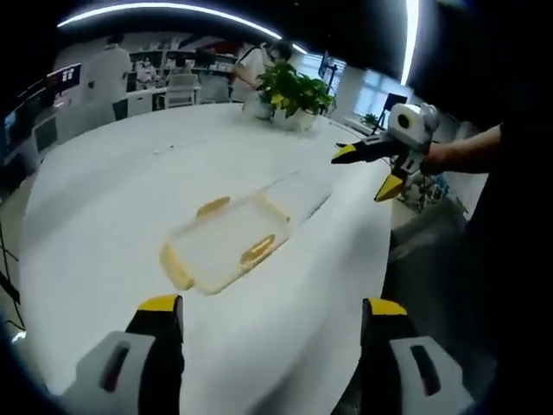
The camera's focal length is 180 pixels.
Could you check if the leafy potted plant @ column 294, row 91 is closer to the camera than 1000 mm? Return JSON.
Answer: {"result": true}
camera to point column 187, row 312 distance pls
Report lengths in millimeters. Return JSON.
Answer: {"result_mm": 164}
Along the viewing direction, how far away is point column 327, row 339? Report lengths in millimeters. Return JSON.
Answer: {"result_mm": 174}
